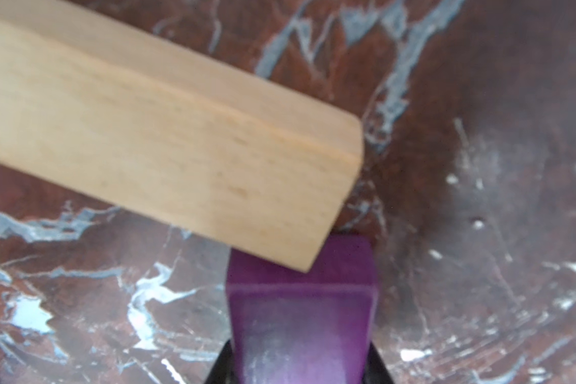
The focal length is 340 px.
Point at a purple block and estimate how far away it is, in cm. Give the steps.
Location: (299, 316)
Opposite edges: (234, 351), (370, 333)
Apparent size = sqrt((370 - 234)**2 + (351 - 333)**2) = 137 px
Real size ~ 2.9 cm
Distance from the camera = focal length * real size / apparent size = 340 * 2.9 / 137 = 7.2 cm
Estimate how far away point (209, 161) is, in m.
0.053
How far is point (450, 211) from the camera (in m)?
0.069
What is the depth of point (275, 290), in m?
0.064
